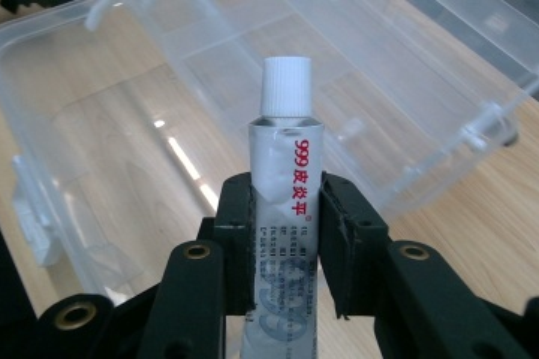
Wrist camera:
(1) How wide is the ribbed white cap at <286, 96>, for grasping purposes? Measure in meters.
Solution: 0.013
